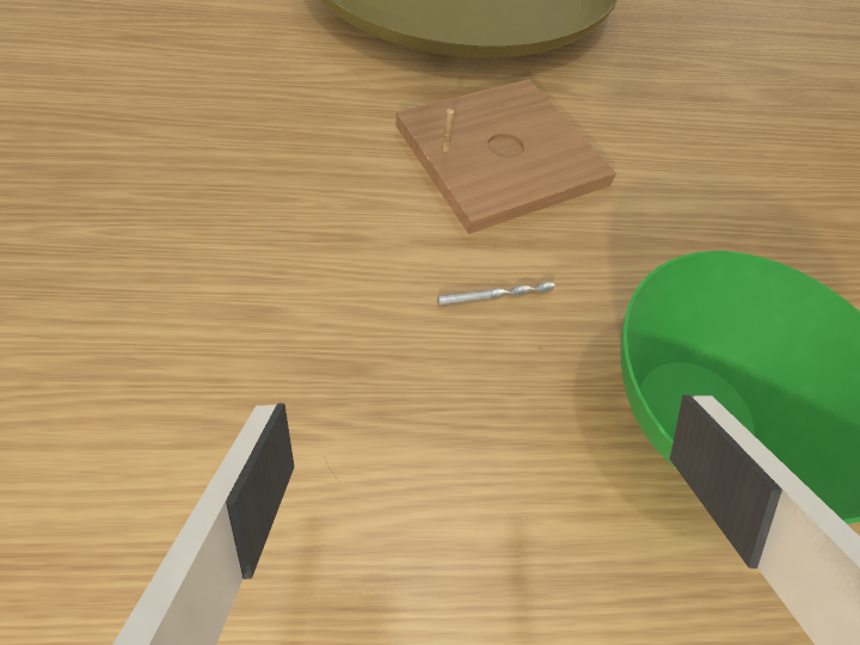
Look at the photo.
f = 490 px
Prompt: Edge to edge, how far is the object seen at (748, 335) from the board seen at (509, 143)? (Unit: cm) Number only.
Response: 9.8

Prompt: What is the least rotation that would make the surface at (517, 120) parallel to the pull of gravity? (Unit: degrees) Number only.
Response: 90

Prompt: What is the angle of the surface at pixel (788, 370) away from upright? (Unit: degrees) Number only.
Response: 31

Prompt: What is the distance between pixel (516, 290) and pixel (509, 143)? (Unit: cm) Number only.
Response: 11.4

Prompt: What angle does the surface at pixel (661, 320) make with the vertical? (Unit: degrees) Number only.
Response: 30

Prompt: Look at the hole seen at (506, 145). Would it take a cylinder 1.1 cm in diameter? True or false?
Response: True.

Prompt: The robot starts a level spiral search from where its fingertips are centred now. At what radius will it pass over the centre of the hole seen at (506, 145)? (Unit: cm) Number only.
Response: 23.2

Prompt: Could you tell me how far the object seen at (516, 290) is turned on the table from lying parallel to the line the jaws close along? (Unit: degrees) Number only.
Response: 10

